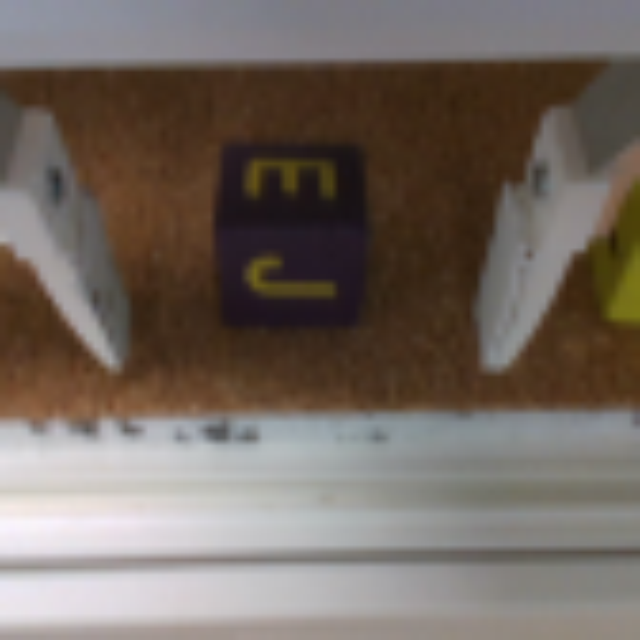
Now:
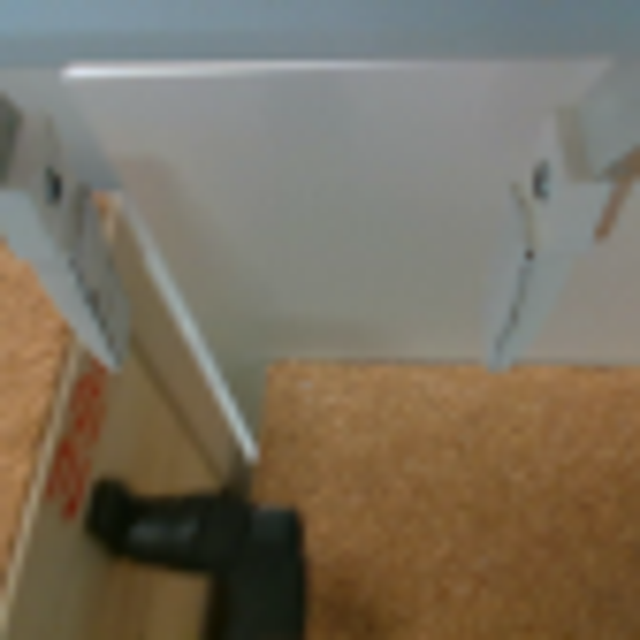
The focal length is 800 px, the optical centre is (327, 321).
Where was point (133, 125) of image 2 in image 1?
out of view
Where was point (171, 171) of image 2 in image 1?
out of view
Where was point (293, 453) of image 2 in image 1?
out of view
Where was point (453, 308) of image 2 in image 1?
out of view
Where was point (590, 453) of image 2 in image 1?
out of view
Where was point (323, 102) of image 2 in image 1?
out of view
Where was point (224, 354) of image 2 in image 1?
out of view
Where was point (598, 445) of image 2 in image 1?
out of view
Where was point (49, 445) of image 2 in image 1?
out of view
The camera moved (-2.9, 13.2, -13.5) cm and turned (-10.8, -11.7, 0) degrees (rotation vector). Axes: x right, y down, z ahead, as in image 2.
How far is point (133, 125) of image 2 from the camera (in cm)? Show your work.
Match in image 1: out of view, so can't triangulate
Estimated depth ≈ 35.5 cm
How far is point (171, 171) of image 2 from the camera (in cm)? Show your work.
Match in image 1: out of view, so can't triangulate
Estimated depth ≈ 37.8 cm
